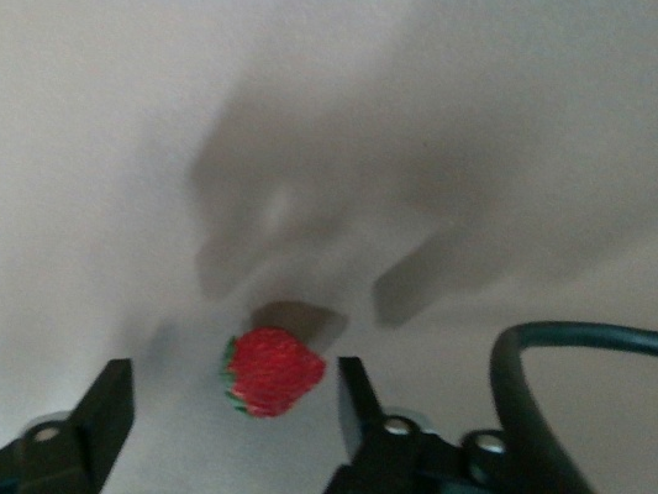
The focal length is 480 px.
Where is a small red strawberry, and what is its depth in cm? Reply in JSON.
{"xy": [269, 369], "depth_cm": 16.9}
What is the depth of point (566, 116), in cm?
13.8
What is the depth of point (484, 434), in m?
0.10
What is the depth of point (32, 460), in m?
0.10
